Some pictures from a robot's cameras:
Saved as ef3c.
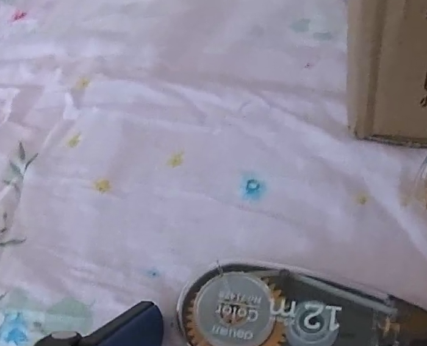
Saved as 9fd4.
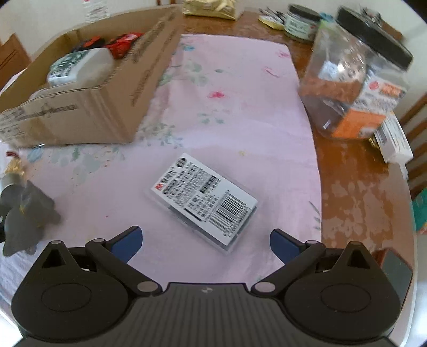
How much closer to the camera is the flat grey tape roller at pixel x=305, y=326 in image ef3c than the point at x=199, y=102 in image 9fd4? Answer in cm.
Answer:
8.0 centimetres
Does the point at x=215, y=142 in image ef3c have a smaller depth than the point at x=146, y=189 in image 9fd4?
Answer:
no
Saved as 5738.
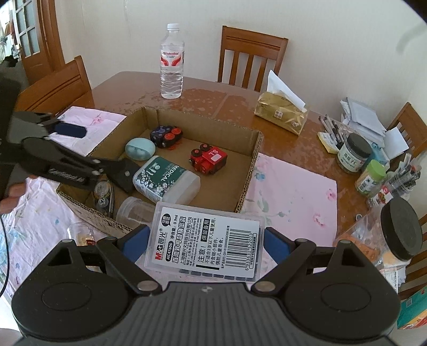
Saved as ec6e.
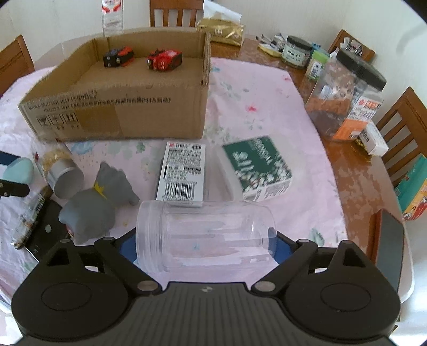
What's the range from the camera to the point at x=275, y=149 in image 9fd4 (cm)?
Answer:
about 18.6 centimetres
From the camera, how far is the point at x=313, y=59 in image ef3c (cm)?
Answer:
about 22.6 centimetres
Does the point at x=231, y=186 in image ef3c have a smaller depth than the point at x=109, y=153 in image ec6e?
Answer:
yes
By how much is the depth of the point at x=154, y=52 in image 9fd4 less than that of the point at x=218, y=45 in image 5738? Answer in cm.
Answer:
84.1 centimetres
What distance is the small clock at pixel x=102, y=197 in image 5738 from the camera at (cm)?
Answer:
about 28.8 centimetres
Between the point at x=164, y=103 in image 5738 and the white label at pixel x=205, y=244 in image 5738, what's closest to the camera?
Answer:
the white label at pixel x=205, y=244 in image 5738
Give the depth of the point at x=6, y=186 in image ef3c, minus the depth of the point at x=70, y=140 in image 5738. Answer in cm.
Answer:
-19.5 centimetres
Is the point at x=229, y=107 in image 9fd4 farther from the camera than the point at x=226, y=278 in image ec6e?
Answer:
yes
